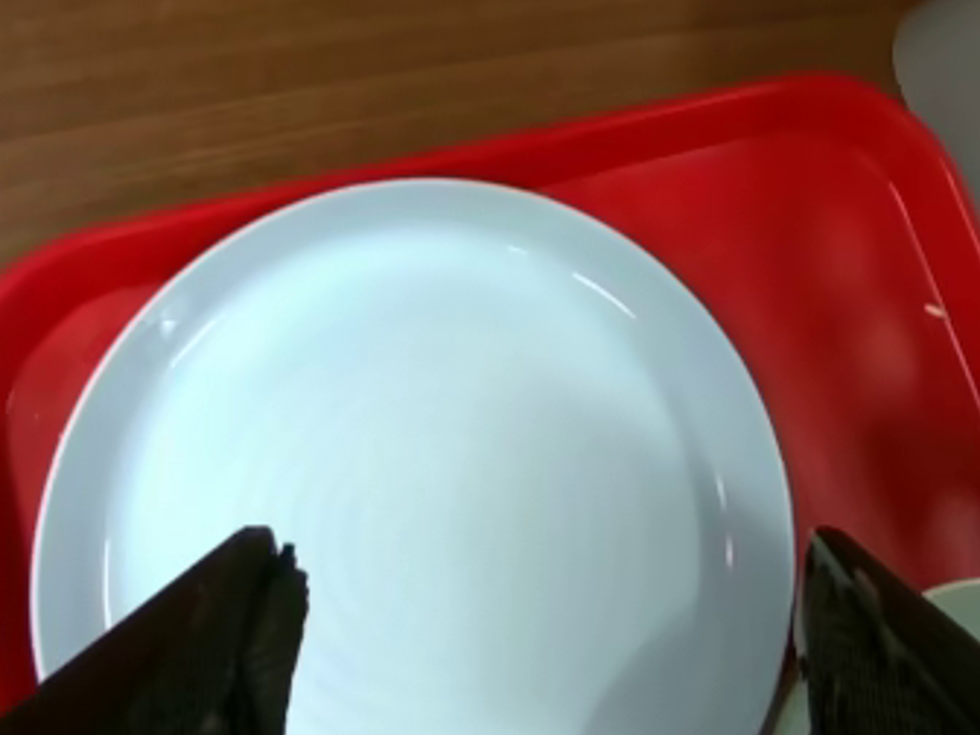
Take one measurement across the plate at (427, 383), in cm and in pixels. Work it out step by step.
Physical size ≈ 18.0 cm
Edges: (51, 472), (783, 472)
Size in the image = 783 − 51 = 732 px
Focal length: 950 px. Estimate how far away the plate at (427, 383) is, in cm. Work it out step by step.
Depth = focal length × physical size ÷ size in the image = 950 × 18.0 ÷ 732 = 23.4 cm
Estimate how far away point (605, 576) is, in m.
0.254
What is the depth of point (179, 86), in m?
0.266
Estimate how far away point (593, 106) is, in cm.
29.5
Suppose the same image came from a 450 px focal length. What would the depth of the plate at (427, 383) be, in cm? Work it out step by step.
Depth = focal length × physical size ÷ size in the image = 450 × 18.0 ÷ 732 = 11.1 cm
